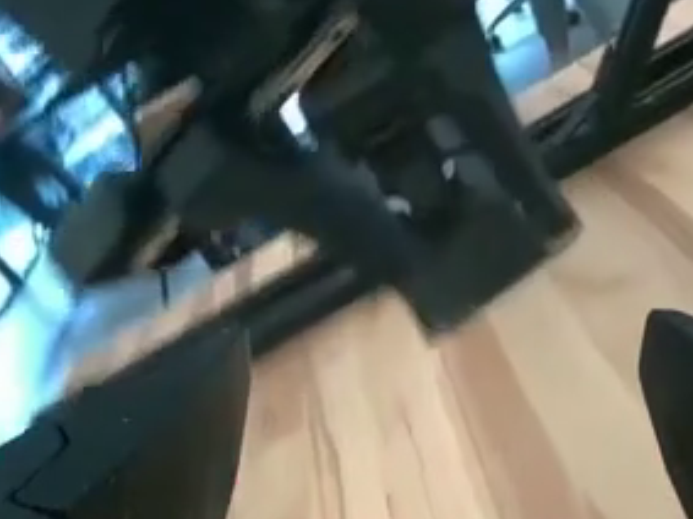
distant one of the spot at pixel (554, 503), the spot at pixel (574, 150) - the spot at pixel (574, 150)
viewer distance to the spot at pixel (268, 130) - 8.0 inches
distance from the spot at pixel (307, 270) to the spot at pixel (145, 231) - 16.6 inches
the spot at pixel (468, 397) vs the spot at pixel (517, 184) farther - the spot at pixel (468, 397)
